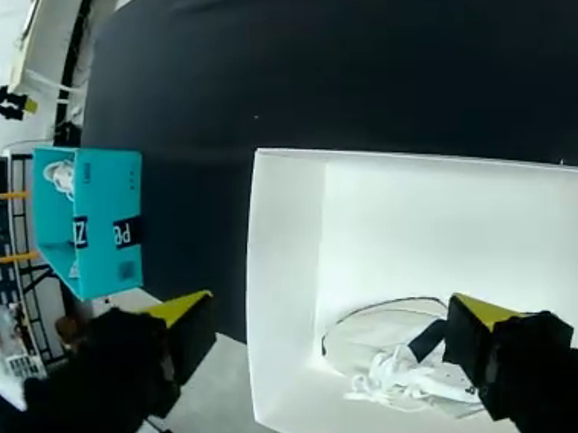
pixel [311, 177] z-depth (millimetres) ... 368
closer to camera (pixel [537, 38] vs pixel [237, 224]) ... pixel [537, 38]
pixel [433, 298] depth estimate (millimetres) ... 340
